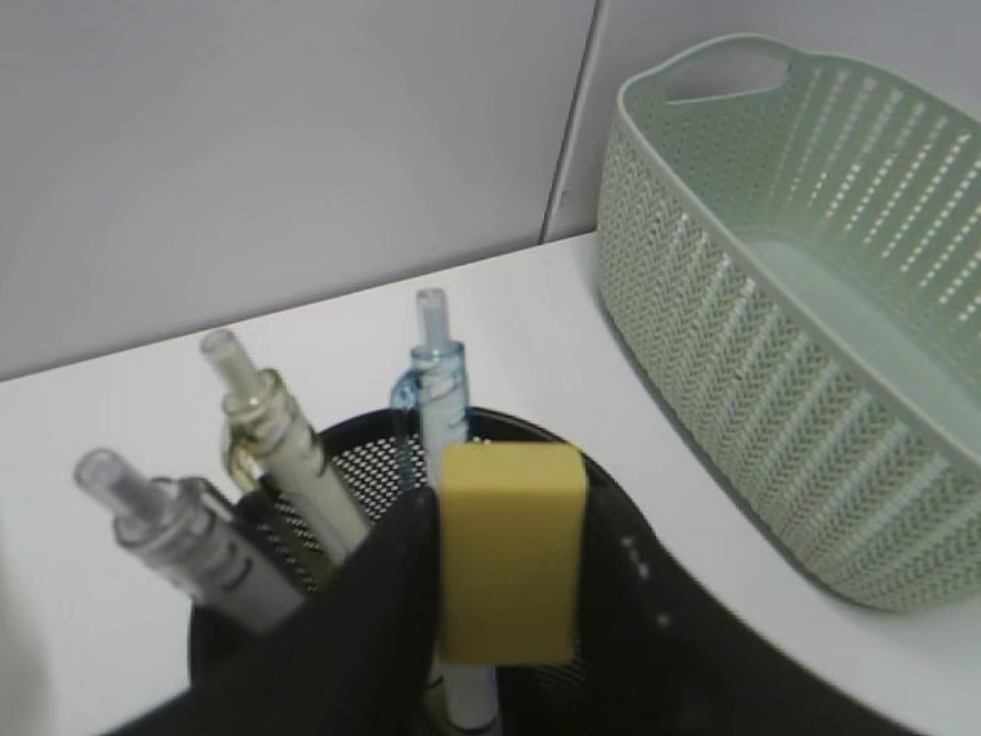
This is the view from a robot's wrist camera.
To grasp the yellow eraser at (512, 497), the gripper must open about 0.019 m.
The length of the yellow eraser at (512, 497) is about 0.033 m.
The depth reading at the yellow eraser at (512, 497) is 0.104 m.
